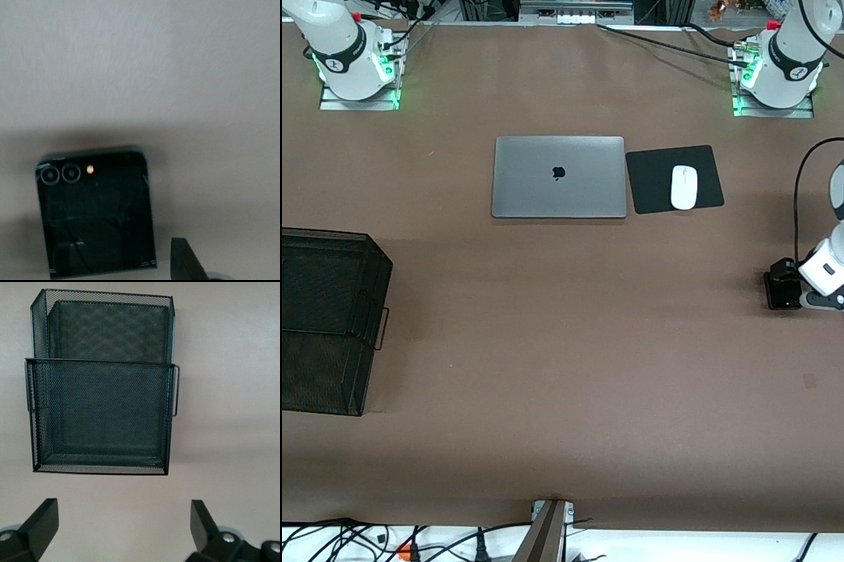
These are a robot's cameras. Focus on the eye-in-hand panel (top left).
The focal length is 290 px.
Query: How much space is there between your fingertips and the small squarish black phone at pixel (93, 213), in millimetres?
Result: 22 mm.
